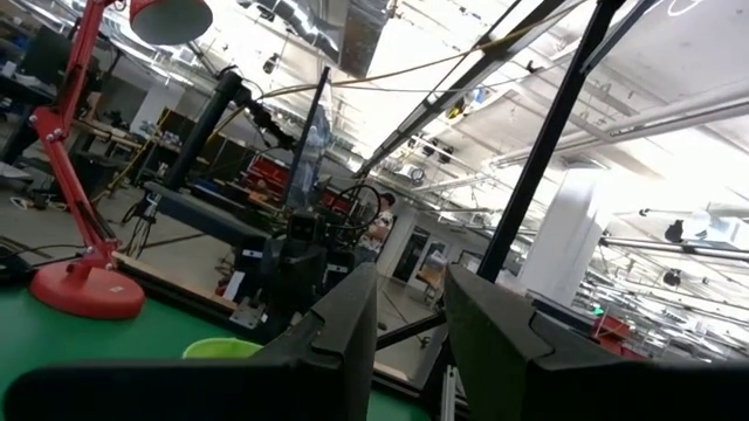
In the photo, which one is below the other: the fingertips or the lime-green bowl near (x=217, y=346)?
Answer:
The lime-green bowl near (x=217, y=346)
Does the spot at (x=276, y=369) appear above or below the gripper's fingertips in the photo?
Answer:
Below
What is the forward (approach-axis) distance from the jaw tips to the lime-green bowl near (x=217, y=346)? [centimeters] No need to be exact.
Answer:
22 cm
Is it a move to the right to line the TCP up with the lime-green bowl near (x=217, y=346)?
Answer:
No
